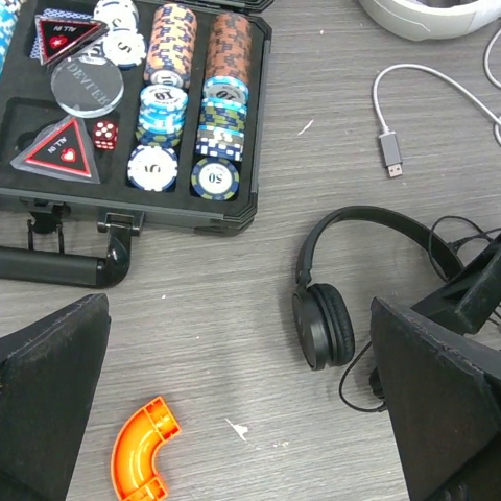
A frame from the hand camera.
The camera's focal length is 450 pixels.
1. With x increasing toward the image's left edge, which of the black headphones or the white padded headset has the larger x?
the black headphones
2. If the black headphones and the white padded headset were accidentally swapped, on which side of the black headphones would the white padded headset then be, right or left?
left
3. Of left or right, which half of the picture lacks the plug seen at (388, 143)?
left
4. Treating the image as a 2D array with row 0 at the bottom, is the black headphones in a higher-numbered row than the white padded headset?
no
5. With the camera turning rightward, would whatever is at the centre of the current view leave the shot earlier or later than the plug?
earlier
